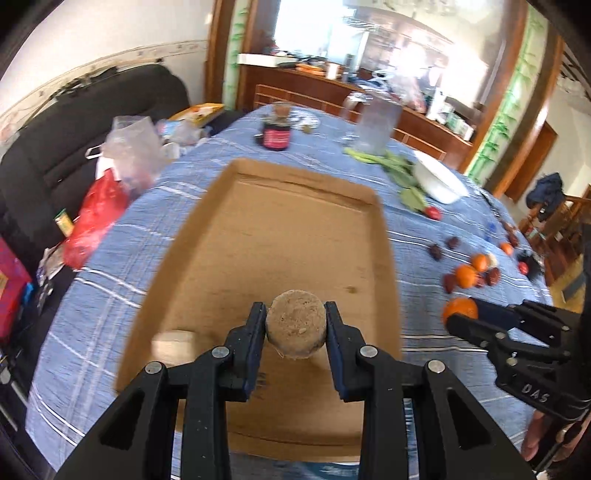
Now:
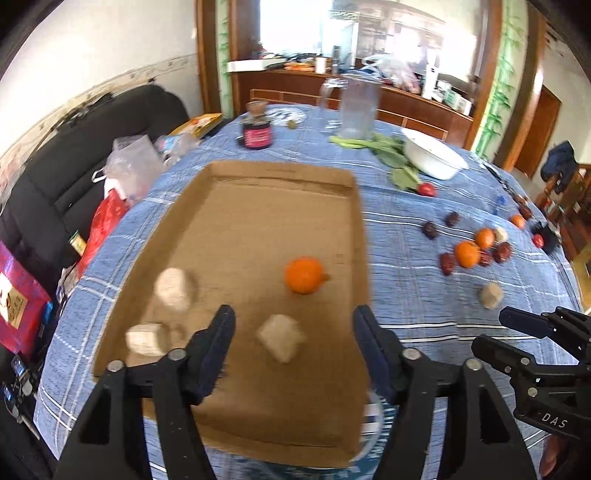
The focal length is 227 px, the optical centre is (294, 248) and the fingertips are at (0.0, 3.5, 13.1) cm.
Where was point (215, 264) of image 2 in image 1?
[240, 268]
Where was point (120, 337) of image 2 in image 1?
[141, 344]
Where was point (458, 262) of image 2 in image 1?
[458, 283]
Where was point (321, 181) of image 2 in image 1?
[342, 194]
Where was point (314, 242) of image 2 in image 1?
[337, 254]
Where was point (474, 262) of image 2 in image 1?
[471, 284]
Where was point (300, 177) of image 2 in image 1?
[323, 187]
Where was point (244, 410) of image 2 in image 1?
[262, 412]
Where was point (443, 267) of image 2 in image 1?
[446, 286]
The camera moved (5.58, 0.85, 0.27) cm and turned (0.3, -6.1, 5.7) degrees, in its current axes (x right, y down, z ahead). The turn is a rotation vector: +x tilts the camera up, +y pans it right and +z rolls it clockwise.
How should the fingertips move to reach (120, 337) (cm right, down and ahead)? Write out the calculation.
Same point in image 1: (141, 344)
Lens distortion: too large to triangulate
Depth ≈ 14.4 cm
Right of the camera ≈ -15.3 cm
Down from the camera ≈ 7.8 cm
Offset = (right, down, depth) - fingertips = (-15.3, 7.8, 14.4) - (0.0, 3.5, 13.1) = (-15.3, 4.3, 1.3) cm
If I closed now, would that point be between the fingertips? no
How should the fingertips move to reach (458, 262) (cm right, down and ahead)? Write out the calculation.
Same point in image 1: (458, 283)
Lens distortion: too large to triangulate
Depth ≈ 23.1 cm
Right of the camera ≈ 20.7 cm
Down from the camera ≈ 1.8 cm
Offset = (right, down, depth) - fingertips = (20.7, 1.8, 23.1) - (0.0, 3.5, 13.1) = (20.7, -1.7, 10.0) cm
If I closed now, would that point be between the fingertips? no
